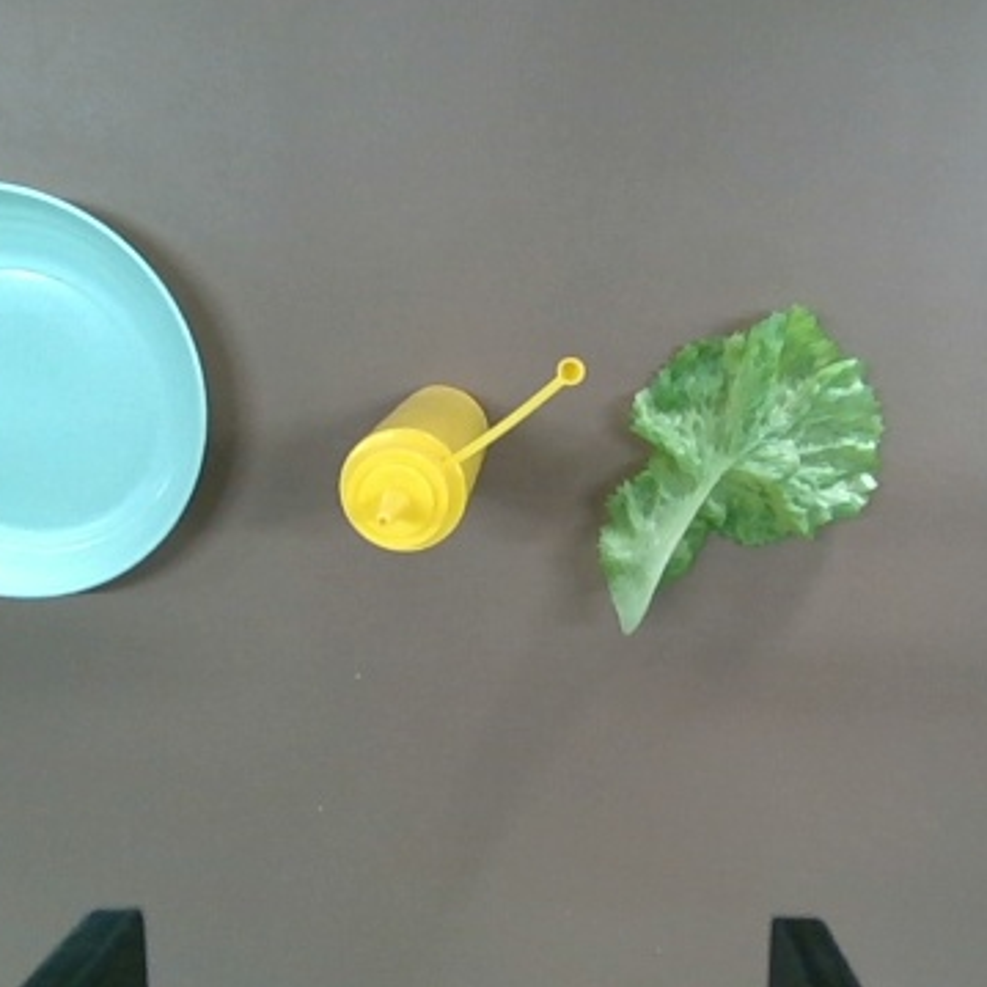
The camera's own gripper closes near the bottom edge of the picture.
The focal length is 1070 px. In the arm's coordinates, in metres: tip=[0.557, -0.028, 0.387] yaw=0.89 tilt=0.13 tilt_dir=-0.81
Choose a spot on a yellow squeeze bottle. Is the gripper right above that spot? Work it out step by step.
Yellow squeeze bottle: at (411, 468)
Where the gripper would land: (521, 486)
Error right in the image ~ -0.036 m
Error up in the image ~ 0.035 m
Image right, in the arm's axes = (cos(yaw), sin(yaw)) = (cos(0.89), sin(0.89)) = (0.629, 0.777)
Image up, in the arm's axes = (-sin(yaw), cos(yaw)) = (-0.777, 0.629)
Move = error right * image right + error up * image up = -0.036 * (0.629, 0.777) + 0.035 * (-0.777, 0.629) = (-0.050, -0.006) m
New position = tip + move = (0.557, -0.028) + (-0.050, -0.006) = (0.507, -0.034) m
Length of the move = sqrt((-0.050)**2 + (-0.006)**2) = 0.050 m
Lined up (within 0.02 m)? 0.050 >= 0.02, so no
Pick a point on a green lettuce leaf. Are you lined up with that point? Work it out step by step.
Green lettuce leaf: at (760, 424)
Where the gripper would land: (521, 486)
Error right in the image ~ 0.116 m
Error up in the image ~ 0.033 m
Image right, in the arm's axes = (cos(yaw), sin(yaw)) = (cos(0.89), sin(0.89)) = (0.629, 0.777)
Image up, in the arm's axes = (-sin(yaw), cos(yaw)) = (-0.777, 0.629)
Move = error right * image right + error up * image up = 0.116 * (0.629, 0.777) + 0.033 * (-0.777, 0.629) = (0.047, 0.111) m
New position = tip + move = (0.557, -0.028) + (0.047, 0.111) = (0.604, 0.083) m
Length of the move = sqrt(0.047**2 + 0.111**2) = 0.121 m
Lined up (within 0.02 m)? 0.121 >= 0.02, so no
